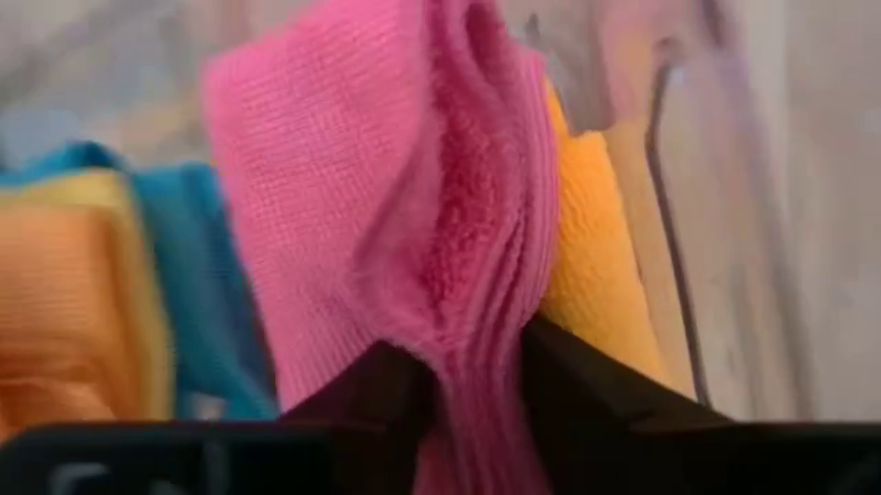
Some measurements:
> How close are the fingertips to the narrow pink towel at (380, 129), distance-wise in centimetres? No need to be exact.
5cm.
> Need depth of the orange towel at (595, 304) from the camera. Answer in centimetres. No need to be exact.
9cm.
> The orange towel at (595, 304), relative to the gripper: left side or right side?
Right.
